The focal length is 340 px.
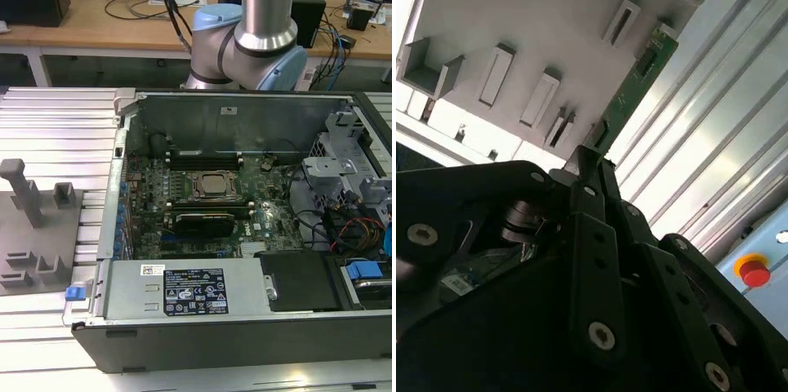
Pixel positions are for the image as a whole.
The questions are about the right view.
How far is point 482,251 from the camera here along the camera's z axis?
0.328 ft

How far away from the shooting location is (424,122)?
0.348 m

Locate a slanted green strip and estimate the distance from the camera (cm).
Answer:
[637,83], 15.3 cm

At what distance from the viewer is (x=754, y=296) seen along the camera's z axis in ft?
1.435

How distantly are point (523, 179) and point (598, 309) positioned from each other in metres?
0.052

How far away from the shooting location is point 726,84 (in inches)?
13.07

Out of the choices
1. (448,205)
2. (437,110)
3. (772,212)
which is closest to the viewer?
(448,205)

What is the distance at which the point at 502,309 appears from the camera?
0.218 feet

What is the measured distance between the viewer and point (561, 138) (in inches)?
12.91

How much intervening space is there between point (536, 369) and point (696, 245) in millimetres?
403

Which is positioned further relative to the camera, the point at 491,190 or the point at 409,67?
the point at 409,67

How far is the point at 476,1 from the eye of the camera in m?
0.281

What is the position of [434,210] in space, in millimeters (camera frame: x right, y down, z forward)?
(-36, 3, 77)

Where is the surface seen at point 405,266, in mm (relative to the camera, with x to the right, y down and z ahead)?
(-36, 13, 63)

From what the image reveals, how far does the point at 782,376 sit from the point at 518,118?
0.998 feet

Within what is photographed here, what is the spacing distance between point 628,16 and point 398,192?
25.8 cm

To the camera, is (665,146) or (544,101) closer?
(544,101)

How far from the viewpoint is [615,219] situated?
0.126m
